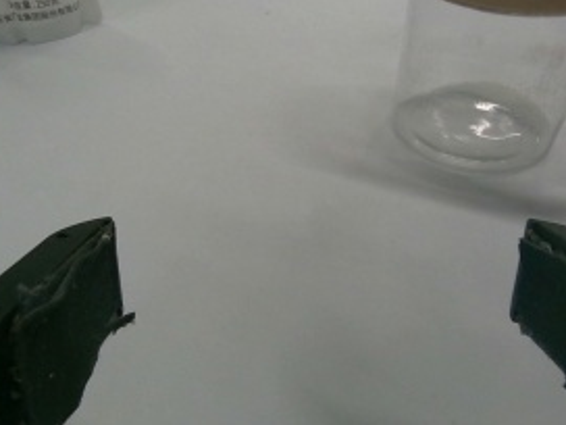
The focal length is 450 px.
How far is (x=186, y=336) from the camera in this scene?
0.16 metres

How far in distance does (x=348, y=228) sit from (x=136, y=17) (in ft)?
0.89

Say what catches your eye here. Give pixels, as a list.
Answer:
- jug (500, 67)

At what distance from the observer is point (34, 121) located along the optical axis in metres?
0.26

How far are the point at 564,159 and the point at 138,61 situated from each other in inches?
10.32

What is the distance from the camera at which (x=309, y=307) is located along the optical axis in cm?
16.9

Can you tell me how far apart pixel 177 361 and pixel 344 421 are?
0.06 metres

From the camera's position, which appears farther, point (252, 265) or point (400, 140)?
point (400, 140)

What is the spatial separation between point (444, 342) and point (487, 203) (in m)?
0.08

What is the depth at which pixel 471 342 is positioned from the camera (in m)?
0.16

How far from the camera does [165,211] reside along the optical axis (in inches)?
8.12

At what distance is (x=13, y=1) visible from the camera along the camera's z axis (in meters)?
0.31

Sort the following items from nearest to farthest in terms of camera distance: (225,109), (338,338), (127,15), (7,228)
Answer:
(338,338) → (7,228) → (225,109) → (127,15)

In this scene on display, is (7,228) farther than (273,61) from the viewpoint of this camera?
No

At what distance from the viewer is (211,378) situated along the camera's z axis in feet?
0.50

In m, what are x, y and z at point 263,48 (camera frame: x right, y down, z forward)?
(-0.014, -0.112, 0.311)

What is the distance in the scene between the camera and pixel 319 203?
8.12 inches

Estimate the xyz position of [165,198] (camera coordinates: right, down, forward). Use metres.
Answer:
(-0.055, -0.006, 0.212)
